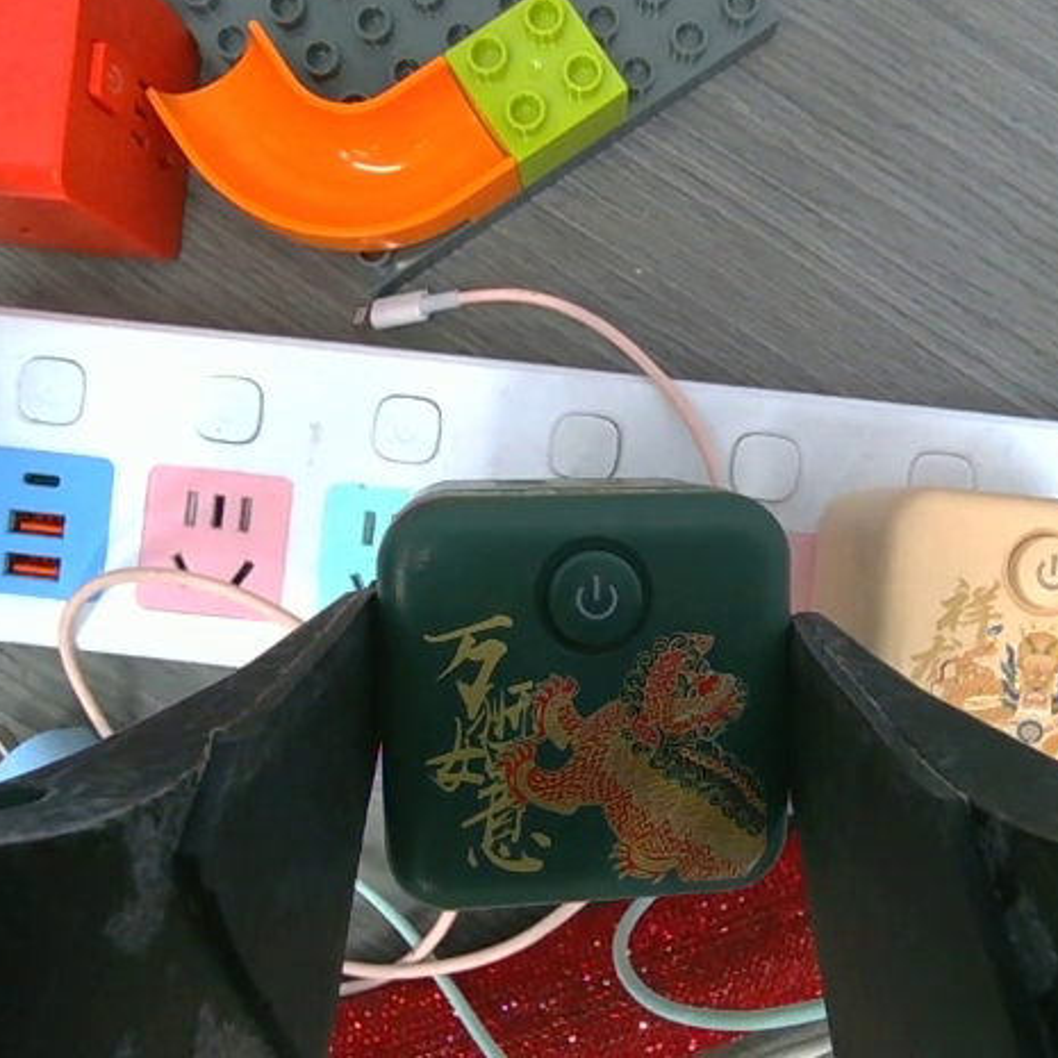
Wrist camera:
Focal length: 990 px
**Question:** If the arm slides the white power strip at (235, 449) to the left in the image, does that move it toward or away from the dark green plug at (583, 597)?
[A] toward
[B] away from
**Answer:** [B]

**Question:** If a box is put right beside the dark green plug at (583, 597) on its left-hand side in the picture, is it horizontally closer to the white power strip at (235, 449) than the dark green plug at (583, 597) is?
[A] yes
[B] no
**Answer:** [A]

